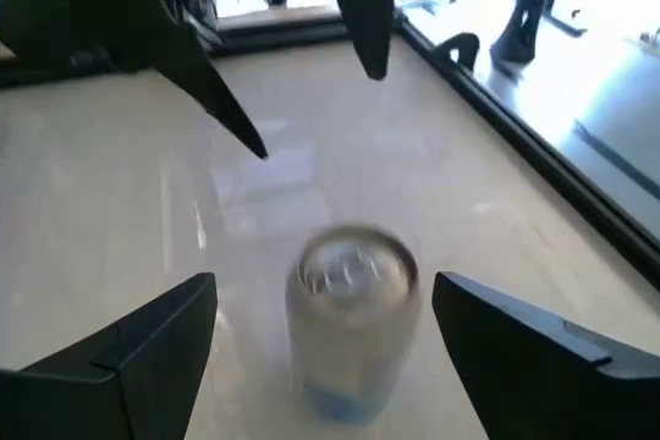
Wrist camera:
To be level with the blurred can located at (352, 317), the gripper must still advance 5.0 cm.
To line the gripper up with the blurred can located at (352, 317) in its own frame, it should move 1.5 cm to the right and 4.3 cm down.
